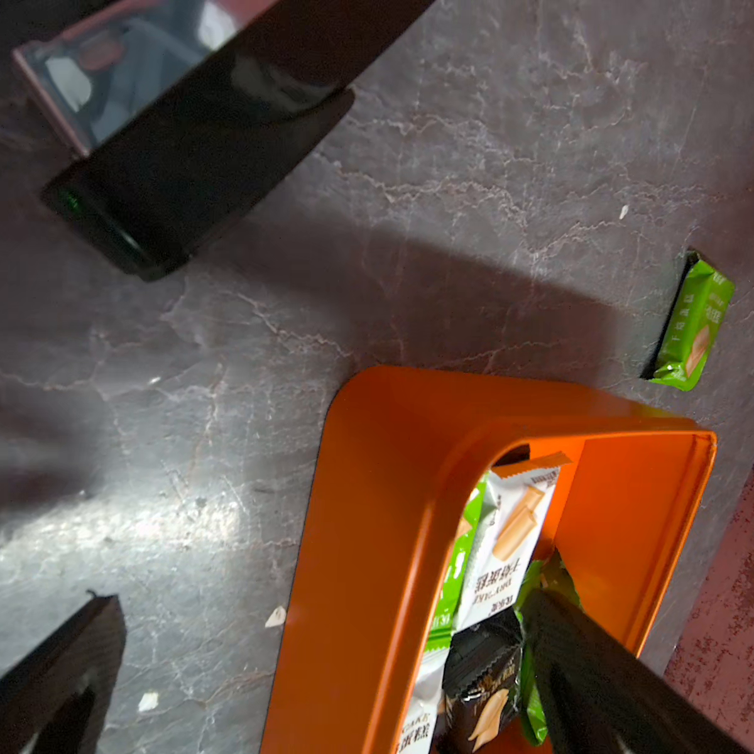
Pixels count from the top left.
When adding a border on one side to centre the green packet located at (704,294), which side is left without a border, left or right?
Left

Which way would a fan aimed from the green packet located at (704,294) at the white packet located at (520,488) push the air, right or left as seen by the camera?
Left

Making a collage where they overlap and the real depth order is kept, which of the white packet located at (520,488) or the green packet located at (704,294) goes behind?
The green packet

Which direction in the picture, left or right, would the white packet located at (520,488) travel if it were pushed directly toward the gripper?
Left

Suppose the lens is sharp at the distance of the white packet located at (520,488). Is the green packet located at (704,294) blurry from being behind the focus or in front of the focus?
Behind the focus

